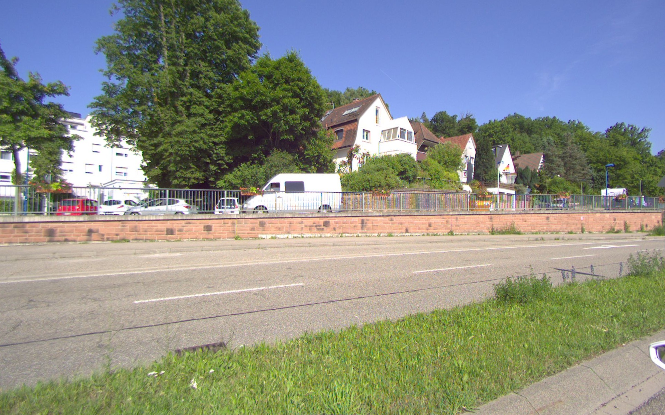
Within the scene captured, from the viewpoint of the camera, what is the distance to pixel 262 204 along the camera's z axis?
18.3 metres

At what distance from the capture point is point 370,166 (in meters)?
25.7

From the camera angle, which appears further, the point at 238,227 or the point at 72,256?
the point at 238,227

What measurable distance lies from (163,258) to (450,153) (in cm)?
3144

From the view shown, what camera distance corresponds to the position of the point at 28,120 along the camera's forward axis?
12404mm

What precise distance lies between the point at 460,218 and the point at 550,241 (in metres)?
4.76

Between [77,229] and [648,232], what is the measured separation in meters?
31.4

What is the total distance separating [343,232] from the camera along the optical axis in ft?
56.3

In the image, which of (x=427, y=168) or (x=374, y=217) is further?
(x=427, y=168)

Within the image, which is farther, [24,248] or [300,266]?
[24,248]

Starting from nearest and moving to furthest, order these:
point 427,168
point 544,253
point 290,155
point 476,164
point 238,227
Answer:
point 544,253 → point 238,227 → point 290,155 → point 427,168 → point 476,164

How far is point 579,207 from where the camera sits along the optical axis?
23.7 metres

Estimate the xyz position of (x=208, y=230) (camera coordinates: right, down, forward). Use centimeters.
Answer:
(-540, 84, 1453)

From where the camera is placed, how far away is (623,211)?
87.0 feet

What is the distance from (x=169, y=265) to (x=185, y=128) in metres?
20.5

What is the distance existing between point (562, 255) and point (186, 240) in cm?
1328

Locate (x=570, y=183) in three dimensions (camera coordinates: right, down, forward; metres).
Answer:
(51.02, -5.51, 73.73)

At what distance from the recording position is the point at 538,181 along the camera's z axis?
60.2 meters

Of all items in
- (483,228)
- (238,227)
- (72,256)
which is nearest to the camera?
(72,256)

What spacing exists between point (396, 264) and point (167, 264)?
232 inches

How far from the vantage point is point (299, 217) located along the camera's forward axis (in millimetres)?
16317

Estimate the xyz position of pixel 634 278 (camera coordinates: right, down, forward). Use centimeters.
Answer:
(570, 125, 650)

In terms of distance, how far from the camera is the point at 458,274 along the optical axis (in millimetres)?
7911
